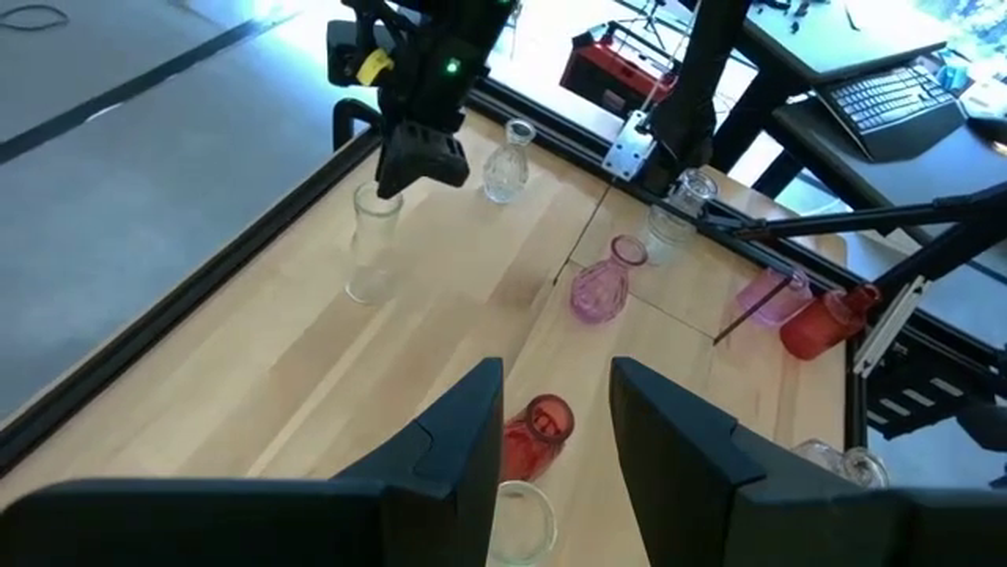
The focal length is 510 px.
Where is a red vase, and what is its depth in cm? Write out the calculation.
Position in the image: (829, 322)
Opposite edges: (818, 297), (843, 338)
Span in pixels = √((843 − 818)² + (338 − 297)²) = 48 px
Physical span ≈ 6.0 cm
Depth = focal length × physical span / span in pixels = 510 × 6.0 / 48 = 63.8 cm
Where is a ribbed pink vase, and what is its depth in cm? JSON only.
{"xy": [600, 292], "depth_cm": 53.6}
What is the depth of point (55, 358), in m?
1.22
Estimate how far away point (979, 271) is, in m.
2.50
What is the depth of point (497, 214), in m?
0.69
